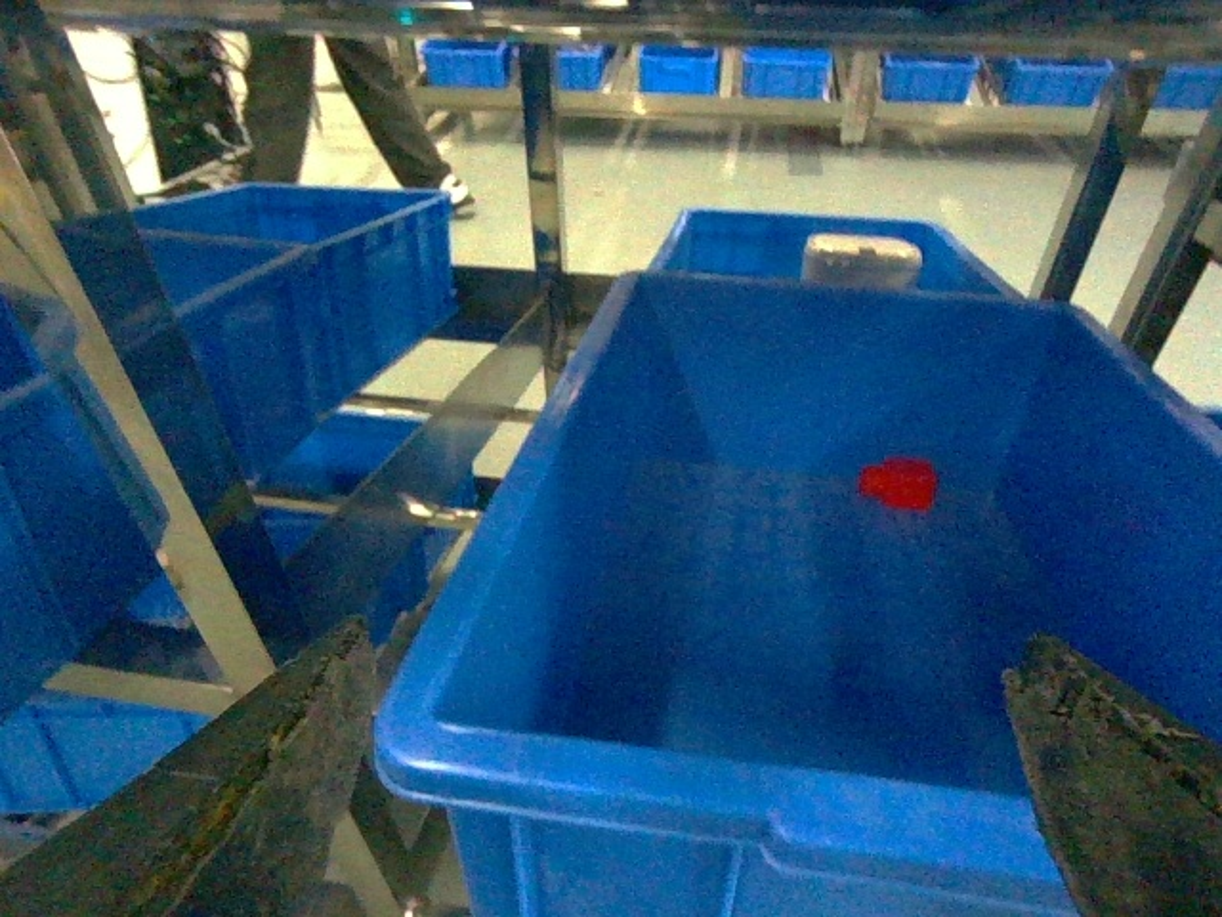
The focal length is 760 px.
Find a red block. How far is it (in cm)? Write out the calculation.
Pixel: (898, 482)
Edges: (858, 484), (938, 484)
Span in the image = 938 − 858 = 80 px
Physical span ≈ 6.4 cm
Distance = focal length × physical span / span in the image = 760 × 6.4 / 80 = 60.8 cm
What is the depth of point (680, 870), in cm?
22.9
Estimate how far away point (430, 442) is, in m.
0.69
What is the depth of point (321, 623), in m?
0.50
